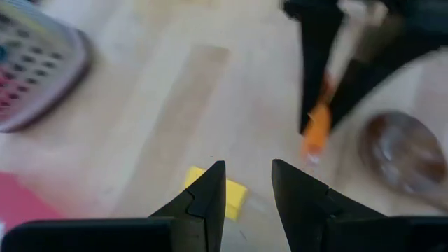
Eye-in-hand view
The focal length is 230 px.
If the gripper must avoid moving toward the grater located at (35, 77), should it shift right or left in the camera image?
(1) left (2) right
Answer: 2
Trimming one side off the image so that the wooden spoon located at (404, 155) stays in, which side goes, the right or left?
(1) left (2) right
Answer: 1
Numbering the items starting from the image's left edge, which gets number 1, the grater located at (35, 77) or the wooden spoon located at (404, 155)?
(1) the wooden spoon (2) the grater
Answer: 2
